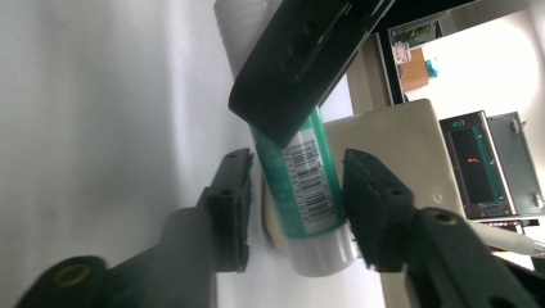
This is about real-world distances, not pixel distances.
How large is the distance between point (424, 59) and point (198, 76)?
3.976m

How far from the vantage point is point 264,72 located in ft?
0.255

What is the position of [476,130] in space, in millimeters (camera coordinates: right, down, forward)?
(1487, -170, 2020)

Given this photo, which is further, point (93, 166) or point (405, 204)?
point (93, 166)

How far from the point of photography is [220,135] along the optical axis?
160 mm

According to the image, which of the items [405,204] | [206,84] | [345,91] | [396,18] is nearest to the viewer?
[405,204]

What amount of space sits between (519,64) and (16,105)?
13.437ft

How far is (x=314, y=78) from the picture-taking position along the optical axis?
0.238ft

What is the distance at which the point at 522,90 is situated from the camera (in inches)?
115.82

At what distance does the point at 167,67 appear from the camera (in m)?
0.135

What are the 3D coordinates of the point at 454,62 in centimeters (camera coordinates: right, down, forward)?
(216.5, -108.7, 329.3)

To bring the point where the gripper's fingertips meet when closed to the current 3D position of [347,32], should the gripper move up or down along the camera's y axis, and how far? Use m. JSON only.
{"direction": "up", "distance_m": 0.038}

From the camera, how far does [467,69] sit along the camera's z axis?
3213 millimetres

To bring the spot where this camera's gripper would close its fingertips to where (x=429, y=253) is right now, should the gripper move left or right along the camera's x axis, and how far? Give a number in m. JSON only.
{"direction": "right", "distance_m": 0.024}

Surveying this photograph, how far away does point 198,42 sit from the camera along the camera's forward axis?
0.159 m

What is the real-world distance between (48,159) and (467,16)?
4.303 metres

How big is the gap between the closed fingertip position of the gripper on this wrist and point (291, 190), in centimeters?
3.4

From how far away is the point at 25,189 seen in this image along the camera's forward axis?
0.077m

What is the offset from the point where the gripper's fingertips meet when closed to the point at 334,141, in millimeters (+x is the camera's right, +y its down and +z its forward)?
(28, -14, 53)

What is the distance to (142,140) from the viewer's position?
0.373ft

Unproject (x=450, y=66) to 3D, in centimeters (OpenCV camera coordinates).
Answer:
(213.0, -104.7, 331.0)

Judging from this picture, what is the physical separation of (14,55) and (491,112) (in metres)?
3.896

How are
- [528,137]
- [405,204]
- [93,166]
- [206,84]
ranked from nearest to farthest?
[405,204] → [93,166] → [206,84] → [528,137]

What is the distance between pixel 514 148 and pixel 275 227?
362.8 cm

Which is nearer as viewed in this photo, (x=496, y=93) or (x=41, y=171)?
(x=41, y=171)

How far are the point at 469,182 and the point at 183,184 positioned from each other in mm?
2419
